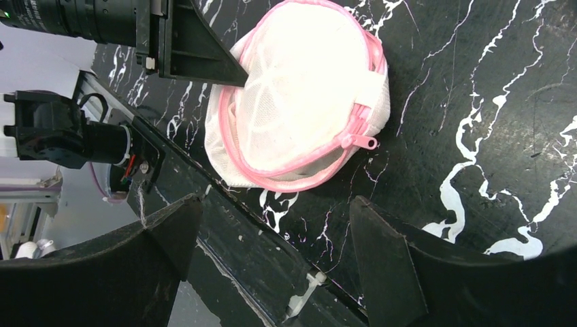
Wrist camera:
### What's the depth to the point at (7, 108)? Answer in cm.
34.4cm from the camera.

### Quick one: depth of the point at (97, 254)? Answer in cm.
Looks like 7.2cm.

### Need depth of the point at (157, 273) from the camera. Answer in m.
Roughly 0.098m from the viewpoint.

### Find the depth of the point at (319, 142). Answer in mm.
That's 211mm.

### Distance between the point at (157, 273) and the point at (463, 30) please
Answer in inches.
approx 9.3in

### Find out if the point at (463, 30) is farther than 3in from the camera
Yep.

